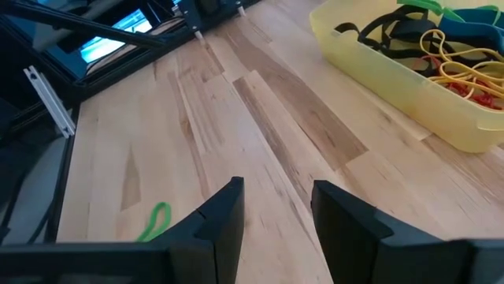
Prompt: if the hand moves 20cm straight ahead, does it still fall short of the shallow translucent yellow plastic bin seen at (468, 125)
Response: no

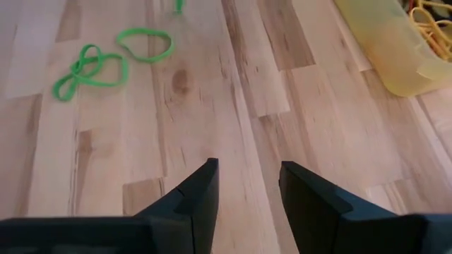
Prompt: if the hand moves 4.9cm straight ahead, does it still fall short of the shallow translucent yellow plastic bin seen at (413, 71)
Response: yes

